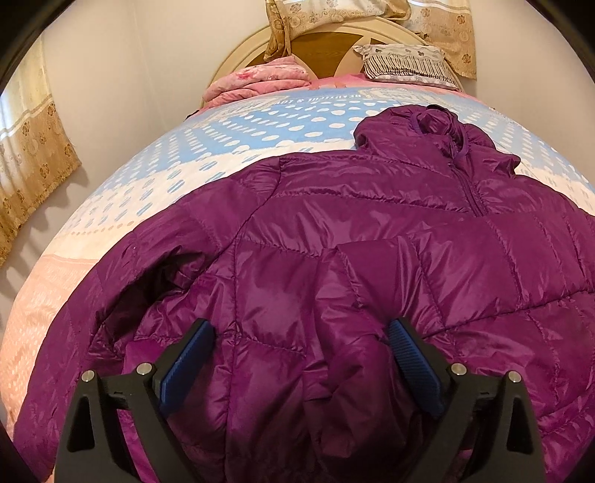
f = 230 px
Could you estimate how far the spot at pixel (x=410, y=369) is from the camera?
0.073 meters

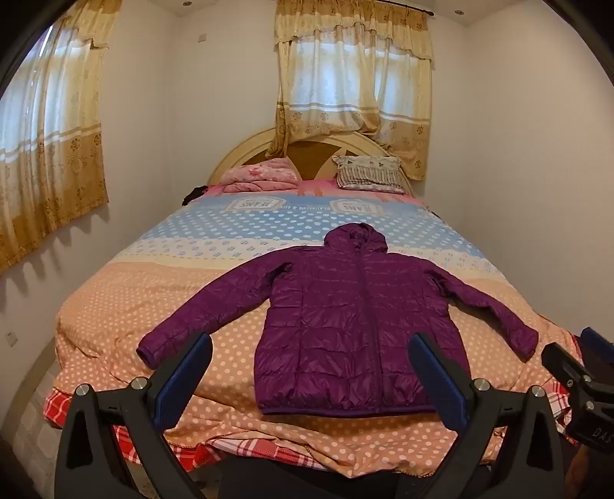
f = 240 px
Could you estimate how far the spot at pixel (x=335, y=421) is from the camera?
0.360 meters

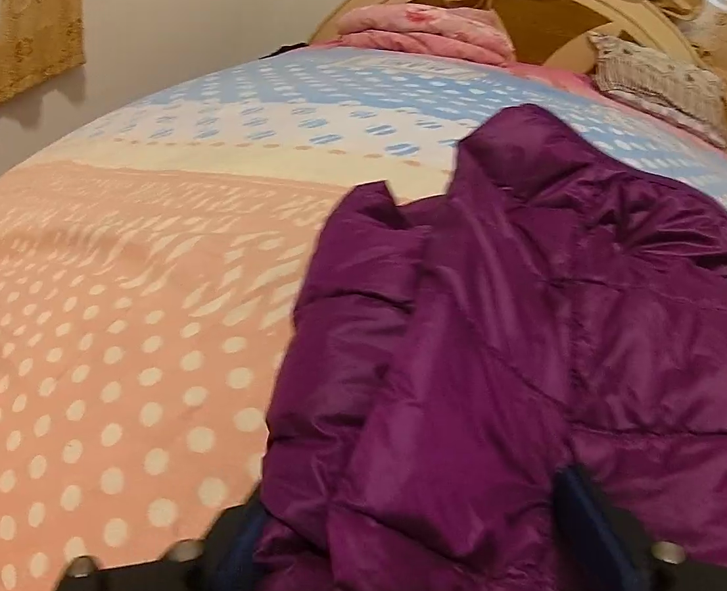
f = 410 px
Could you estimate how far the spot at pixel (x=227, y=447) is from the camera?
0.125 meters

